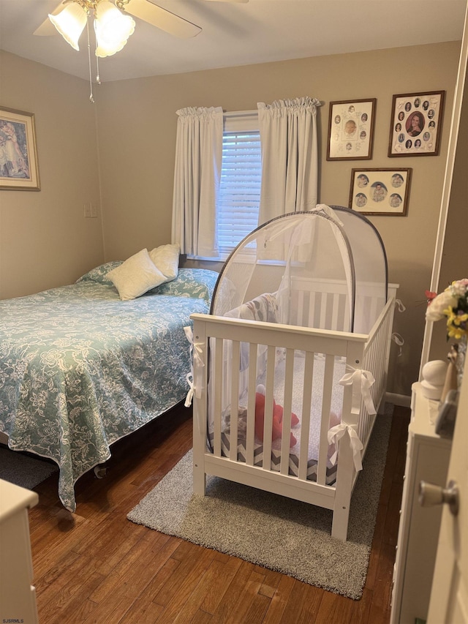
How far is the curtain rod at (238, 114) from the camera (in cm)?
330.2
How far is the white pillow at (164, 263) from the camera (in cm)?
351.6
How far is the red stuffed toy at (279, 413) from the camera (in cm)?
206.1
